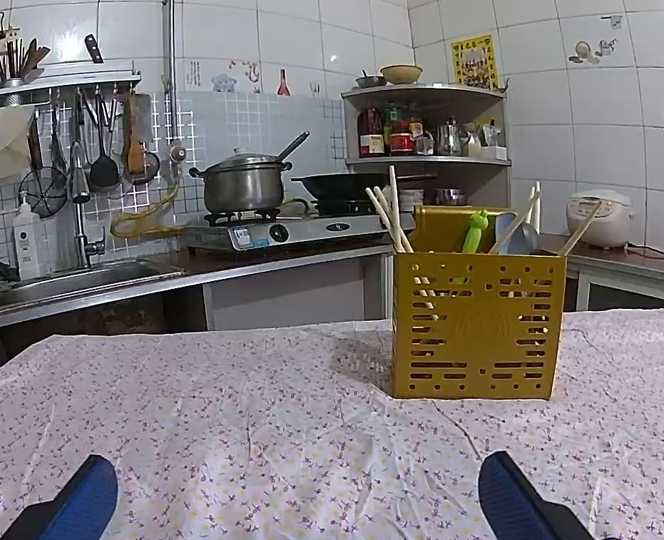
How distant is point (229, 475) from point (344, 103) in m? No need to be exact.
Around 1.9 meters
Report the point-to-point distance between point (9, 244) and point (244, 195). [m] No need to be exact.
Around 0.8 meters
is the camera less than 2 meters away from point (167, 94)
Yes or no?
Yes
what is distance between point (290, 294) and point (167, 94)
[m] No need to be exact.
Around 0.9 meters
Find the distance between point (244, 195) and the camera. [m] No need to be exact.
Around 1.3 meters
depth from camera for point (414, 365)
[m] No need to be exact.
Around 0.4 meters
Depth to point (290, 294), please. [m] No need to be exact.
Around 1.2 meters
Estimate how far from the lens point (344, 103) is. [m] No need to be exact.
Around 2.0 meters
